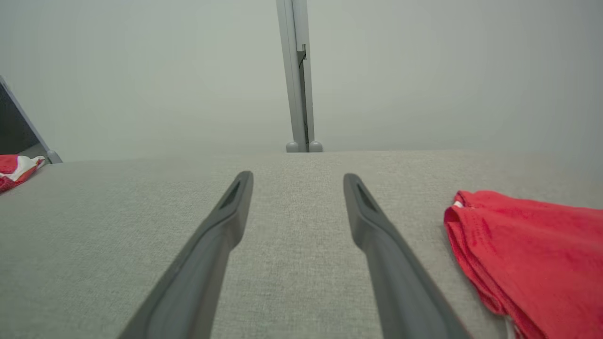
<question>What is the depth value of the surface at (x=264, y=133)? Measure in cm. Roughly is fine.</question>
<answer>About 68 cm.</answer>
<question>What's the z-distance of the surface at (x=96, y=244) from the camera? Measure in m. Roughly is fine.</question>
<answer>About 0.24 m.</answer>
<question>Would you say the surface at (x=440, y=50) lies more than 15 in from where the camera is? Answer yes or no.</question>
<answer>Yes.</answer>
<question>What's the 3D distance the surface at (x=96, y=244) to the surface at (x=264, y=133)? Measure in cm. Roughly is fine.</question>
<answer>About 50 cm.</answer>
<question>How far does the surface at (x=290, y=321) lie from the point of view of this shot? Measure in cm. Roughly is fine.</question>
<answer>About 16 cm.</answer>
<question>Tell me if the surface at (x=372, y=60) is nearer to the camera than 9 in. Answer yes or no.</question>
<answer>No.</answer>
